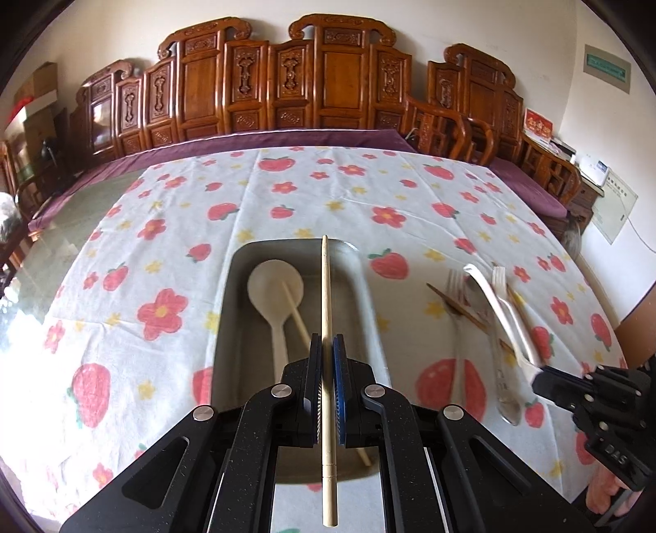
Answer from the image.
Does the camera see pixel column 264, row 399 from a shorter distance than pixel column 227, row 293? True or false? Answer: true
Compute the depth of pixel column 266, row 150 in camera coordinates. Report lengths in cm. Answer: 54.7 cm
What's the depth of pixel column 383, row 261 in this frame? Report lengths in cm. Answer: 31.0 cm
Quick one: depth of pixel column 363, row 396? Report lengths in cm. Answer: 7.7 cm
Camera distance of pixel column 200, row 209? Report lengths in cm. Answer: 37.2 cm
